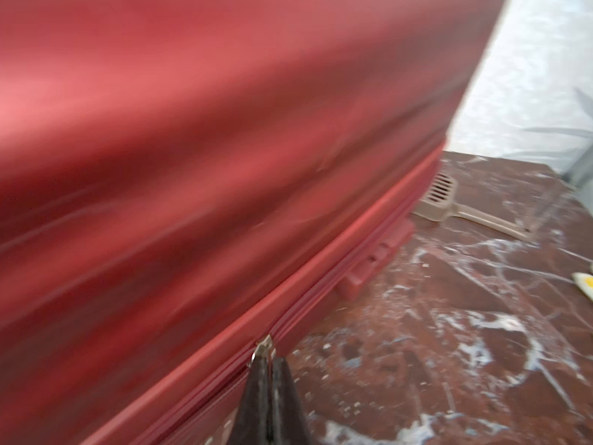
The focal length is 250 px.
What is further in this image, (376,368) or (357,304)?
(357,304)

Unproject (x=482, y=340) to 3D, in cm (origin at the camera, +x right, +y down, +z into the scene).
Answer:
(17.9, 10.7, 26.6)

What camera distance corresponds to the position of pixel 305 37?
5.7cm

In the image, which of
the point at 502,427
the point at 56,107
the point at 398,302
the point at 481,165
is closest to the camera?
the point at 56,107

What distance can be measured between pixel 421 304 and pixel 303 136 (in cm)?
27.2

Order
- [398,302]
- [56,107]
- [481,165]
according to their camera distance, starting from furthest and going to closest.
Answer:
[481,165] > [398,302] > [56,107]

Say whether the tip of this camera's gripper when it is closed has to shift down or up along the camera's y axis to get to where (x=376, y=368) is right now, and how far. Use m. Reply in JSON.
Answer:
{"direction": "down", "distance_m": 0.072}

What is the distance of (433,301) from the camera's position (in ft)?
0.95

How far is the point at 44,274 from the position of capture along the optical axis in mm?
42

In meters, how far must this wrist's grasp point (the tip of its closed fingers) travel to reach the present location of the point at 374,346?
0.18

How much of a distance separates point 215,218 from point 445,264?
13.12 inches

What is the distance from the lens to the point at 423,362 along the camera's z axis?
244mm

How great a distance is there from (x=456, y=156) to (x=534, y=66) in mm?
150

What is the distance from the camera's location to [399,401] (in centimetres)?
22.0

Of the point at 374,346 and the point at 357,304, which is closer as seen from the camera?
the point at 374,346

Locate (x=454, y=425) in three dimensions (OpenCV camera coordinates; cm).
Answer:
(12.4, 15.1, 21.4)

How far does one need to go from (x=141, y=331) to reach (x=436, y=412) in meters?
0.25

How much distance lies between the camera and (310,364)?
229mm

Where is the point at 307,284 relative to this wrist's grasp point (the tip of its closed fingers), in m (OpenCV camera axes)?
(0.015, -0.026, 0.017)

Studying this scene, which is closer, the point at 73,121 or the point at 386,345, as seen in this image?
the point at 73,121

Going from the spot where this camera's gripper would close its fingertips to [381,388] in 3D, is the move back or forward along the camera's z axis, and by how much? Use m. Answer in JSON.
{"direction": "forward", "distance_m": 0.130}

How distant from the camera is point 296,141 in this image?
2.66 inches

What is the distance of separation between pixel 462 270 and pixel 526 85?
34.2 centimetres

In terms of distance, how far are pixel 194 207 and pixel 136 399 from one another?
59 millimetres

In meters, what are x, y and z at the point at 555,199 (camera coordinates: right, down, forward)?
(0.394, -0.033, 0.435)

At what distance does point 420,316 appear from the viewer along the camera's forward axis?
0.903 feet

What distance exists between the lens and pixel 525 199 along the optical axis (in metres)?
0.43
